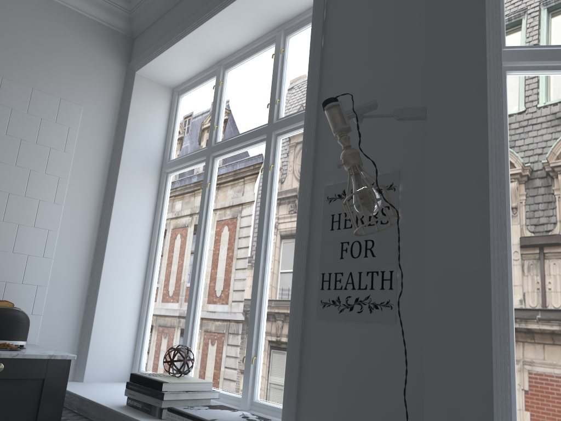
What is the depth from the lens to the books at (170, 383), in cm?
224.5
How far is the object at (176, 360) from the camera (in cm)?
229.8
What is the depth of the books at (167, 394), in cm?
223.0
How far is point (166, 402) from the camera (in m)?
2.209
